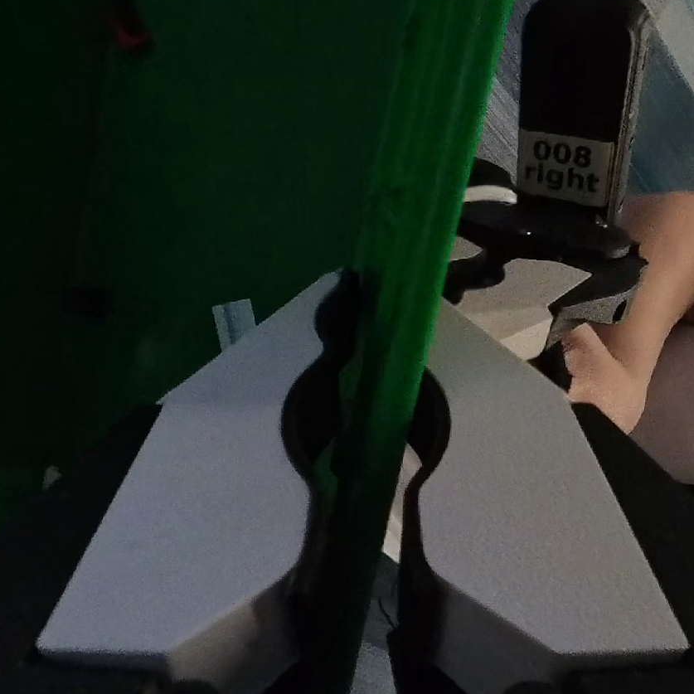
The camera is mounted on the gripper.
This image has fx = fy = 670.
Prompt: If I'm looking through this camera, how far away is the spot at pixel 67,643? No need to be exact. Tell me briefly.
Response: Estimated at 7cm.

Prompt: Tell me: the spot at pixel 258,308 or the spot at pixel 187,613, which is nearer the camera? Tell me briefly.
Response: Looks like the spot at pixel 187,613.

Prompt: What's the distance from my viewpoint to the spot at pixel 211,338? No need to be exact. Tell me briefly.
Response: 20cm.

